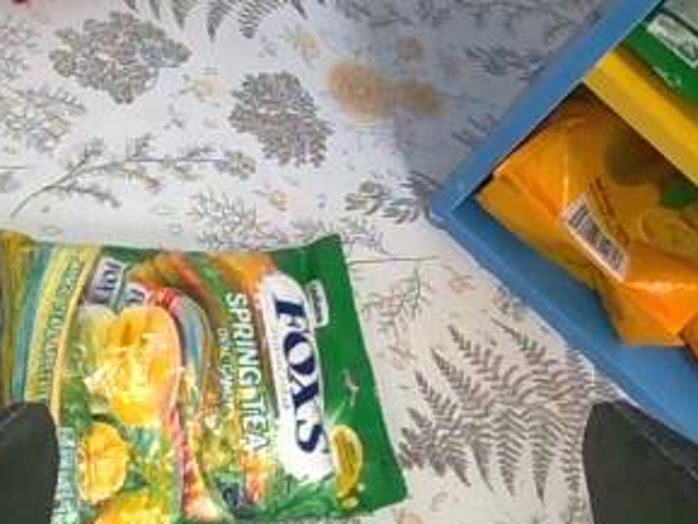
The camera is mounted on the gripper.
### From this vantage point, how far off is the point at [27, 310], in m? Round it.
0.42 m, roughly.

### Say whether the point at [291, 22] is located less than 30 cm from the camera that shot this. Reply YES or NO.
NO

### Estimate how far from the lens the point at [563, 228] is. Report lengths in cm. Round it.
Depth: 52 cm.

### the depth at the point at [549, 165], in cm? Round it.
It's 52 cm away.

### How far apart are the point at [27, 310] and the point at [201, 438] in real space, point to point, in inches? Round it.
It comes to 3 in.

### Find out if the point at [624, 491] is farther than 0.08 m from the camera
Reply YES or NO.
YES

